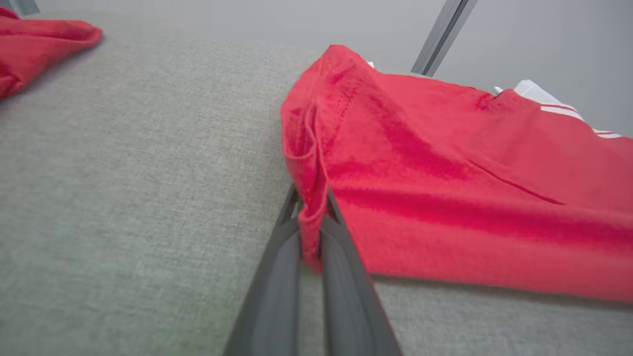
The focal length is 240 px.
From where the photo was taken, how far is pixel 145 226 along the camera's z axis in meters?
0.105

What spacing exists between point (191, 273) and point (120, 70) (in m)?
0.174

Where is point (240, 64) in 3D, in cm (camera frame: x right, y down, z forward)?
(-6.7, -9.6, 21.7)

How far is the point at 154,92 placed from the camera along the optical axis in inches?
6.54

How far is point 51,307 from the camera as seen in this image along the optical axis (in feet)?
0.264

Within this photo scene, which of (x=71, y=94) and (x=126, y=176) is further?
(x=71, y=94)

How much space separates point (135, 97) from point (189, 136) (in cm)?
5.6

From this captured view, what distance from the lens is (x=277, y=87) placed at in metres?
0.197

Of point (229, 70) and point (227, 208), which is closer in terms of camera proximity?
point (227, 208)

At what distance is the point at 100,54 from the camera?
0.626 feet

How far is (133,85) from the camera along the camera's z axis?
0.549ft

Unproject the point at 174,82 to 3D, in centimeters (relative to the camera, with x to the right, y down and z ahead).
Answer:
(-10.4, -6.6, 17.8)

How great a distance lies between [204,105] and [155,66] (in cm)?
6.9

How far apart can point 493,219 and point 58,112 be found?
0.255m

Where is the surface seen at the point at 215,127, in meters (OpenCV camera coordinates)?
(-0.062, -0.027, 0.152)

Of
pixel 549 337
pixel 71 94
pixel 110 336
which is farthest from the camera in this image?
pixel 71 94

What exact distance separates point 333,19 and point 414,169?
0.497 m

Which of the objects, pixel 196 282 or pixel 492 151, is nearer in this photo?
pixel 196 282

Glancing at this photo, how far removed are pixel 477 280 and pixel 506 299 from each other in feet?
0.064

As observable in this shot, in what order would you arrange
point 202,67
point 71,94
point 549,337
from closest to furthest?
1. point 549,337
2. point 71,94
3. point 202,67

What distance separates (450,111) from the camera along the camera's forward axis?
0.678 feet

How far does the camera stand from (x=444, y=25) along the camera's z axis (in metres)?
0.515

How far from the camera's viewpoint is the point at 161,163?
12.7 centimetres
